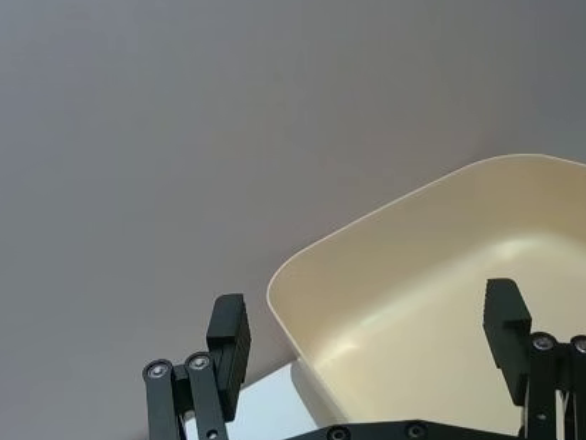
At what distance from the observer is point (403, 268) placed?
1.412 feet

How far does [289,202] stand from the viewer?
1.304 feet

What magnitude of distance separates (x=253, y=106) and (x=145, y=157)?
76mm

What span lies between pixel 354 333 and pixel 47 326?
0.203m

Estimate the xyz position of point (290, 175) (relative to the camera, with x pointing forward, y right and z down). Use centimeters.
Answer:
(39.2, -0.1, -3.1)

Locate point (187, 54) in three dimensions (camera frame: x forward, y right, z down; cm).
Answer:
(34.2, -6.4, -10.0)

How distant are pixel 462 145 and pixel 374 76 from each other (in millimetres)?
101

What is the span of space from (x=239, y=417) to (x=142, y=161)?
7.33 inches

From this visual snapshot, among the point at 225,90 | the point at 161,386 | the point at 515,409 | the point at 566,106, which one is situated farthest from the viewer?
the point at 566,106

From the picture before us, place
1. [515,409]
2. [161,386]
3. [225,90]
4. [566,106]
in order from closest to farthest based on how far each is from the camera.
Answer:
1. [161,386]
2. [515,409]
3. [225,90]
4. [566,106]

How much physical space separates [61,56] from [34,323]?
0.528 feet

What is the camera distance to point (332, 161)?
1.315ft

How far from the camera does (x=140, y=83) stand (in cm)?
33.7

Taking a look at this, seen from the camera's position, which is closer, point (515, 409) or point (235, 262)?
point (515, 409)

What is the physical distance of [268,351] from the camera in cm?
42.4

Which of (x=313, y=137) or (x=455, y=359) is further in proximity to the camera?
(x=313, y=137)

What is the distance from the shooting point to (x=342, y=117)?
393 millimetres

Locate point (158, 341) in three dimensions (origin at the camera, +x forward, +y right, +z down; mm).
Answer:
(390, -90, 81)

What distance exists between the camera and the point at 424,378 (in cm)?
35.8

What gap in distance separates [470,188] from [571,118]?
0.420ft

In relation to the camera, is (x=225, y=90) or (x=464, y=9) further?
(x=464, y=9)

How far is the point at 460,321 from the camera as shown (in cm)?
39.4

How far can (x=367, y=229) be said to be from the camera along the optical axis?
0.413m
